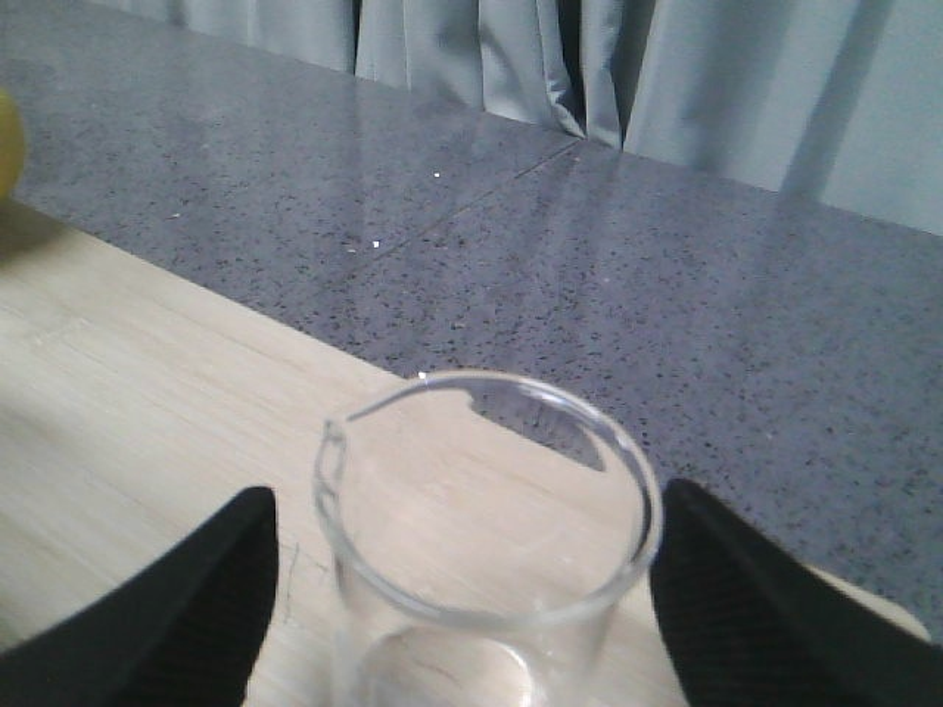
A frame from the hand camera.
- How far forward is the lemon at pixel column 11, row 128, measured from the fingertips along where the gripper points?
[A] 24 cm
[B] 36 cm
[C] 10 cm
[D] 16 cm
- [D] 16 cm
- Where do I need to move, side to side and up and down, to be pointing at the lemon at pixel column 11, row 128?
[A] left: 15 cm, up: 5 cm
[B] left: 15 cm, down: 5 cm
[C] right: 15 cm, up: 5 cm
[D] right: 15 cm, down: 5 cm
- [A] left: 15 cm, up: 5 cm
